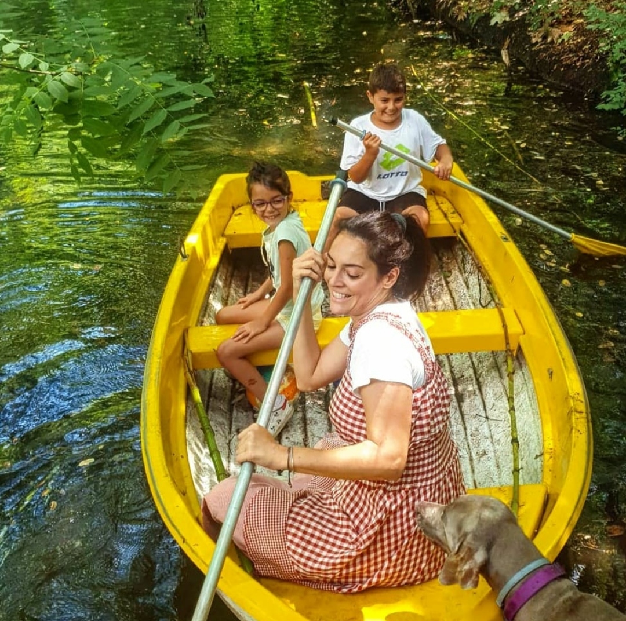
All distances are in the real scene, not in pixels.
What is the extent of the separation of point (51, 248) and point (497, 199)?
452 centimetres

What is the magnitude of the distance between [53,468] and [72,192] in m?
4.62

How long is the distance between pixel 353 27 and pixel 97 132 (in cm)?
1476

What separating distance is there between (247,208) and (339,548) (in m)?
3.55

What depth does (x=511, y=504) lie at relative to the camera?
2545 millimetres

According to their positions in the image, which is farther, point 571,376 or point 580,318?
point 580,318

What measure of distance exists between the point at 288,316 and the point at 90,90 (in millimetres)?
1590

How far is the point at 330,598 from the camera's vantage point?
2.23 meters

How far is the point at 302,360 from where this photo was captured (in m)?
2.58

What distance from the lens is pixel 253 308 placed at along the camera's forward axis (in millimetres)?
3781

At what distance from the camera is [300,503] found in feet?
7.48

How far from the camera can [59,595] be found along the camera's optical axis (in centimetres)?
327

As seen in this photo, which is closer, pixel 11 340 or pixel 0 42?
pixel 0 42

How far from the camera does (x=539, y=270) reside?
581 cm

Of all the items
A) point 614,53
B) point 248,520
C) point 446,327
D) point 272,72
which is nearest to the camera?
point 248,520

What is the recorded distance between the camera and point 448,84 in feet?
36.9

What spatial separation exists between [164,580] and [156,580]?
5cm

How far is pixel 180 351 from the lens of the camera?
3551 millimetres

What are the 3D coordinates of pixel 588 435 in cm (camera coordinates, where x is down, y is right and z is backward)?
(54, 118, -269)

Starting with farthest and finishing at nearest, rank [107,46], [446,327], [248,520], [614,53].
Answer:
[614,53] > [446,327] > [107,46] > [248,520]

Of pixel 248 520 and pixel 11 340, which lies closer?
pixel 248 520

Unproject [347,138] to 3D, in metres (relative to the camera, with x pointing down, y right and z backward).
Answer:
(-1.27, 0.25, -4.64)

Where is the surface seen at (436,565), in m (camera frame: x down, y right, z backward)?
(0.90, 0.44, -2.23)
